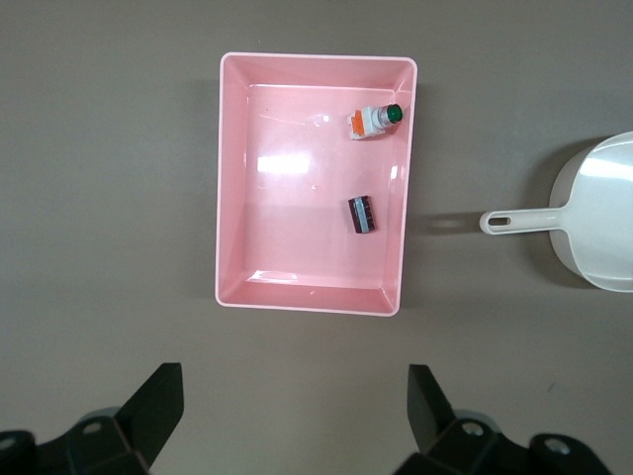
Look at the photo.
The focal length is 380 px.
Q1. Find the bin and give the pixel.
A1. (297,229)

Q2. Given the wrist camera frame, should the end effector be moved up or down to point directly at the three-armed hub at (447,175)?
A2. not in frame

